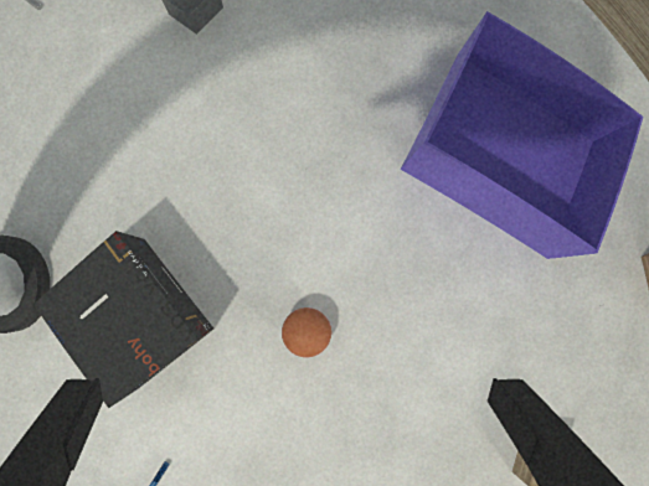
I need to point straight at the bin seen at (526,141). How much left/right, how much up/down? right 23.4 centimeters, up 1.9 centimeters
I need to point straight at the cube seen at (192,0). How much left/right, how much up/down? left 6.5 centimeters, up 13.4 centimeters
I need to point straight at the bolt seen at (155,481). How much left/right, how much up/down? left 9.8 centimeters, down 26.7 centimeters
